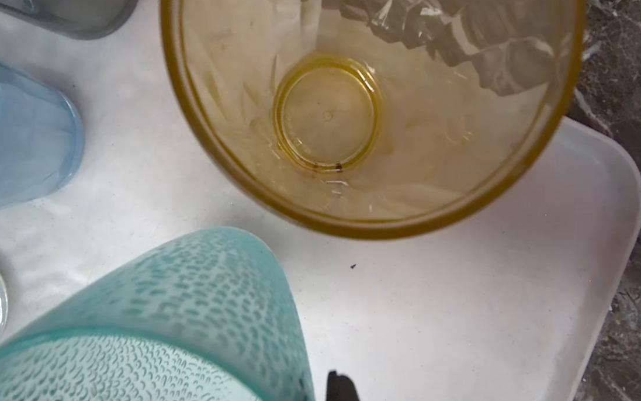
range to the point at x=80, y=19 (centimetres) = 17.7
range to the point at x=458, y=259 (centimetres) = 22.3
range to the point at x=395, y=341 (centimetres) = 22.4
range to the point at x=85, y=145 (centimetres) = 20.8
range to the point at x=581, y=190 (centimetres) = 22.3
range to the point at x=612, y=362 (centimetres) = 23.5
